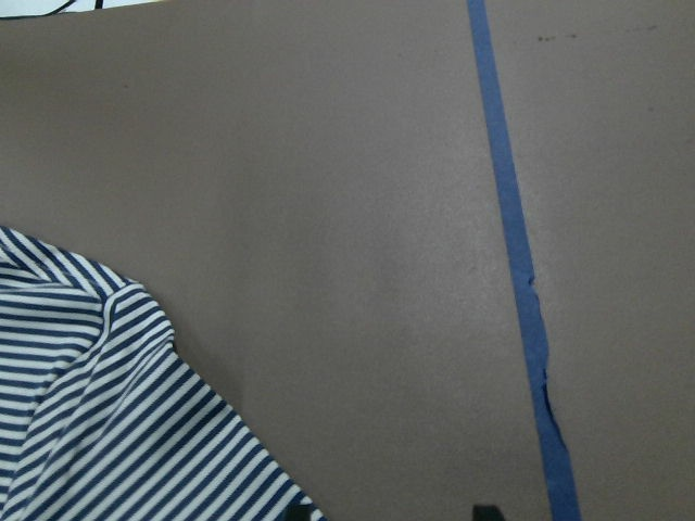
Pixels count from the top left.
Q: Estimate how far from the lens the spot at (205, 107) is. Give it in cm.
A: Close to 29.3 centimetres.
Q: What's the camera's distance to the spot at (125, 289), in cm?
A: About 23.1 centimetres from the camera.
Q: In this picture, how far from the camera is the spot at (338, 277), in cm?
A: Its depth is about 23.4 centimetres.
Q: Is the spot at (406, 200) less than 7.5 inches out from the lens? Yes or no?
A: no
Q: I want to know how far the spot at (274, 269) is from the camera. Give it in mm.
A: The spot at (274, 269) sits about 240 millimetres away.
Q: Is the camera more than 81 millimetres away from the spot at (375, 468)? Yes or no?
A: yes
